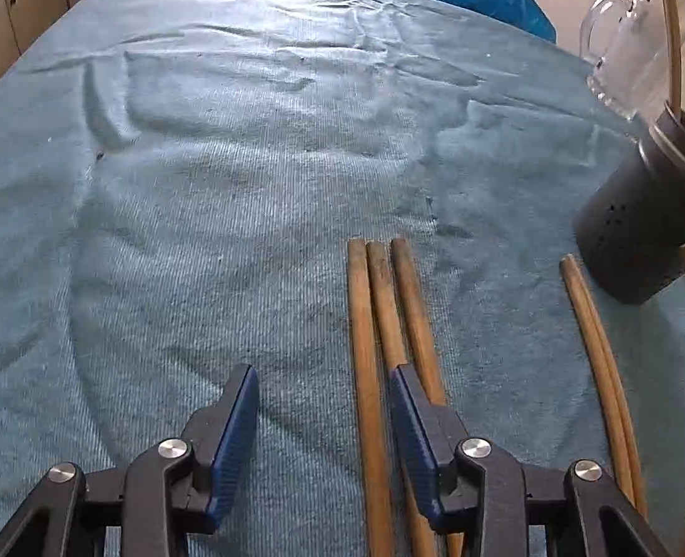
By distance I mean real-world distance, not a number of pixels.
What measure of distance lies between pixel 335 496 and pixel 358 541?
1.8 centimetres

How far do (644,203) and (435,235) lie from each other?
0.116 m

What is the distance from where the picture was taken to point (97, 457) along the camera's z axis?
0.326 feet

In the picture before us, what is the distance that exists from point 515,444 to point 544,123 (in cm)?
25.0

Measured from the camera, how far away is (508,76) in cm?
29.3

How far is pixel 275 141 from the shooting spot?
186 mm

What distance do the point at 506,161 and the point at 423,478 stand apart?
205mm

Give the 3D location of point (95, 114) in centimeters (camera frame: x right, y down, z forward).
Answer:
(-14.0, -9.4, 17.2)

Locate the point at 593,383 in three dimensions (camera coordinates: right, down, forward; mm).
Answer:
(125, 52, 156)

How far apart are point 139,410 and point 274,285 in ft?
0.226

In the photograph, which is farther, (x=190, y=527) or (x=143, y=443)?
(x=143, y=443)

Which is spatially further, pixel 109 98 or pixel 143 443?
pixel 109 98

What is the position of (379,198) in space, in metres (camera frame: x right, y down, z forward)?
(0.018, -0.038, 0.180)

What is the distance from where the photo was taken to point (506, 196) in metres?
0.204

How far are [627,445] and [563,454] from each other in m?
0.044

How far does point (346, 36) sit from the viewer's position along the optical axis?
263 millimetres

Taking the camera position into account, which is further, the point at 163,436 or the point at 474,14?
the point at 474,14

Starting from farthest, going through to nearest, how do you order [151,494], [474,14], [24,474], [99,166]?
1. [474,14]
2. [99,166]
3. [24,474]
4. [151,494]

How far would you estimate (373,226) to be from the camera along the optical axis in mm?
170

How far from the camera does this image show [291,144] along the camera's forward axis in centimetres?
18.7

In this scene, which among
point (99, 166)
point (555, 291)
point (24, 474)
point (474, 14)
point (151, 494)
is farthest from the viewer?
point (474, 14)

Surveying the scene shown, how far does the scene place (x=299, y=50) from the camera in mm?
238

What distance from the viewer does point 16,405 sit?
0.318 ft
